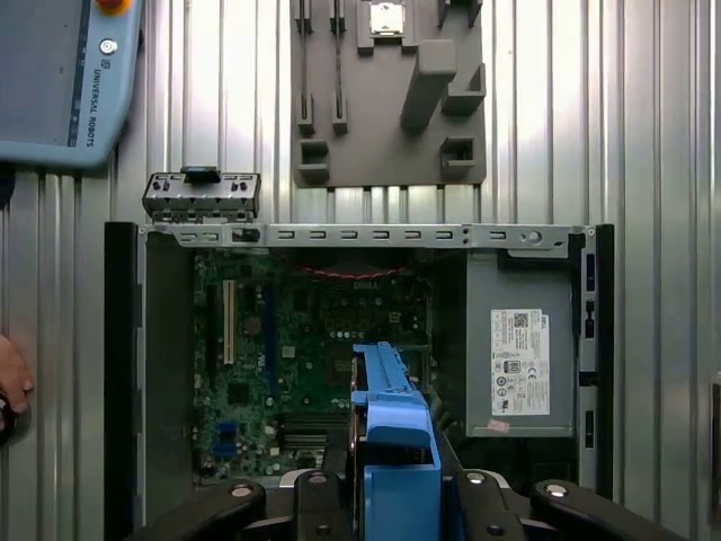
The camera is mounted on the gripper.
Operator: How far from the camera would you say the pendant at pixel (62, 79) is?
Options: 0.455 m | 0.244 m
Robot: 0.455 m
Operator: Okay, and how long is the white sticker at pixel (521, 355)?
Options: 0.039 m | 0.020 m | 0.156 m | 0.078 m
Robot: 0.078 m
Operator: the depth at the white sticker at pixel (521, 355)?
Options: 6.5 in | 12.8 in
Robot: 12.8 in
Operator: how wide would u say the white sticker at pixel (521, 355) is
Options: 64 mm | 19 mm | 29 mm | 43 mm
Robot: 43 mm
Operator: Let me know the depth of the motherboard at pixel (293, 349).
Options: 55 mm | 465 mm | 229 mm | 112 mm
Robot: 465 mm
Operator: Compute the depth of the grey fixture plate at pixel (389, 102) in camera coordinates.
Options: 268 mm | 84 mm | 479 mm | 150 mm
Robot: 479 mm
